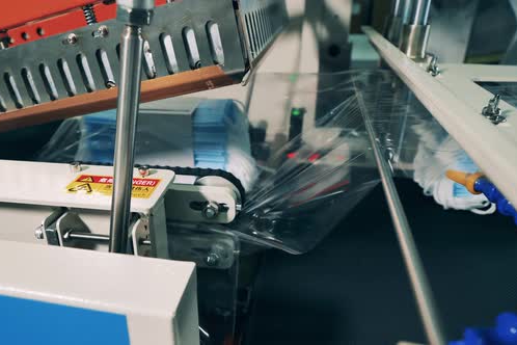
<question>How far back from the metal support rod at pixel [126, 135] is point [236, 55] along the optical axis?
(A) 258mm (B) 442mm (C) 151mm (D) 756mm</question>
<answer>(C)</answer>
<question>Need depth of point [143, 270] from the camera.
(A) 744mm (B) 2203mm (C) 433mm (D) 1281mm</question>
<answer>(C)</answer>
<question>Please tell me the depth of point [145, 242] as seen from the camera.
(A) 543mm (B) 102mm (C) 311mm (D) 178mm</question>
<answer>(A)</answer>
